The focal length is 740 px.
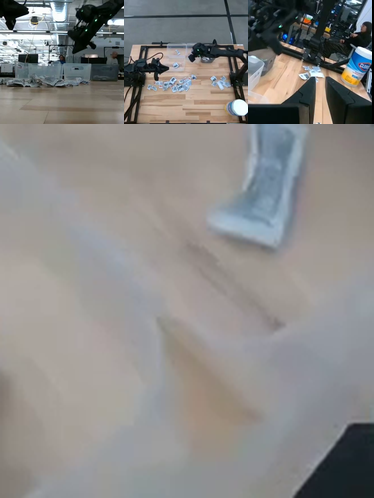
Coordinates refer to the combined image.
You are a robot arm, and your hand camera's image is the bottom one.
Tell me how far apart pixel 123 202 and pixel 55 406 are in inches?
3.54

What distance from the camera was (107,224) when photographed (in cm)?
30.9

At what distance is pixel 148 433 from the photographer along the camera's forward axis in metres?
0.263

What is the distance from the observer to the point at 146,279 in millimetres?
293

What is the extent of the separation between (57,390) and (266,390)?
77 millimetres

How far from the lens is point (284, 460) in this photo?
24.7 cm

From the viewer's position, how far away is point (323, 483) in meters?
0.082

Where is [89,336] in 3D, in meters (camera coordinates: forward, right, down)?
(0.287, -0.035, 0.010)

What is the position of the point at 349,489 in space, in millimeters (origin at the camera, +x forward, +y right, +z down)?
(80, 18, 20)

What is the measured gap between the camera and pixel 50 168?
330mm

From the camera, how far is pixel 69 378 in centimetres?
28.0

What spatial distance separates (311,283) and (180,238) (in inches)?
2.26

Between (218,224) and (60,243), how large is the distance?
0.214 feet

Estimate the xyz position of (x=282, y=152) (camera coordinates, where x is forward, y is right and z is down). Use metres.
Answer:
(0.300, 0.040, -0.065)

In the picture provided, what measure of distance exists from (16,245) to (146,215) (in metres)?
0.054

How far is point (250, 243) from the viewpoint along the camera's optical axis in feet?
0.951

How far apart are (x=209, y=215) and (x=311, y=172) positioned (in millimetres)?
45

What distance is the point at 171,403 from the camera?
0.874 feet
